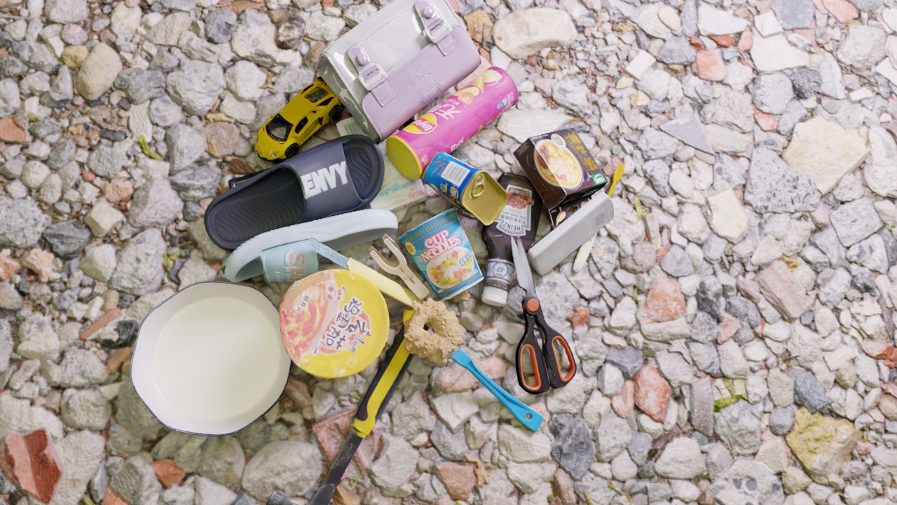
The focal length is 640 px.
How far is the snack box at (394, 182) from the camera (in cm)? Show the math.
Opposite edges: (353, 118), (394, 211)
Physical size across the view: about 15.2 cm
Size in pixels = sqrt((394 - 353)^2 + (211 - 118)^2) = 102 px
Depth = focal length * physical size / size in pixels = 640 * 15.2 / 102 = 95.4 cm
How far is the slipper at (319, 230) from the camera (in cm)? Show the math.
Opposite edges: (224, 265), (393, 213)
Physical size across the view: about 24.3 cm
Size in pixels = sqrt((393 - 224)^2 + (265 - 213)^2) = 177 px
Depth = focal length * physical size / size in pixels = 640 * 24.3 / 177 = 87.9 cm
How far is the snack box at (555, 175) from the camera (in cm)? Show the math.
Opposite edges: (540, 134), (579, 199)
Physical size across the view: about 11.2 cm
Size in pixels = sqrt((579 - 540)^2 + (199 - 134)^2) = 76 px
Depth = focal length * physical size / size in pixels = 640 * 11.2 / 76 = 94.3 cm
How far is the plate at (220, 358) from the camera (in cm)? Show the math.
Opposite edges: (130, 361), (291, 361)
Physical size across the view: about 21.5 cm
Size in pixels = 291 - 130 = 161 px
Depth = focal length * physical size / size in pixels = 640 * 21.5 / 161 = 85.5 cm
